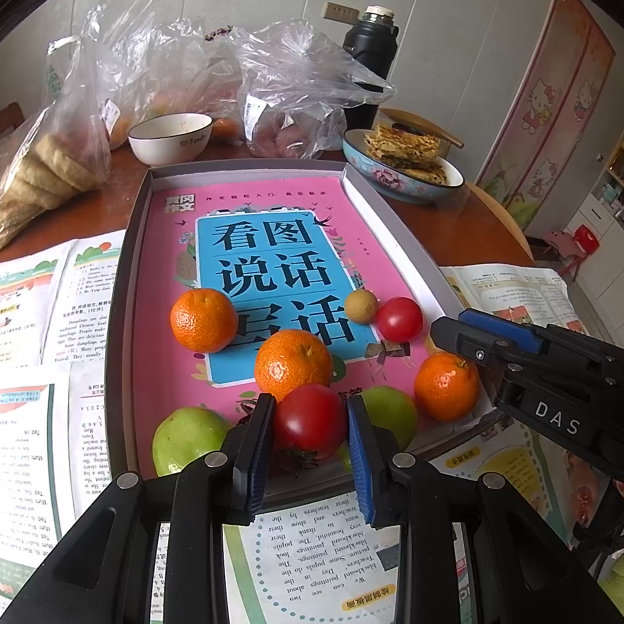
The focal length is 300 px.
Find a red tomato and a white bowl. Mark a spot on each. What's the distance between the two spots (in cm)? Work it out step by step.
Red tomato: pixel (398, 319), depth ≈ 18.7 cm
White bowl: pixel (173, 138), depth ≈ 26.3 cm
Gap across the image ≈ 30.0 cm
Depth gap = 26.3 - 18.7 = 7.6 cm
Distance = √(gap across the image² + depth gap²) = √(30.0² + 7.6²) = 30.9 cm
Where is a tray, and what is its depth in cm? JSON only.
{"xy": [154, 376], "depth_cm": 15.6}
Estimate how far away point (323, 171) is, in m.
0.311
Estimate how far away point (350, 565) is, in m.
0.121
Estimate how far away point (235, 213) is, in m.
0.260
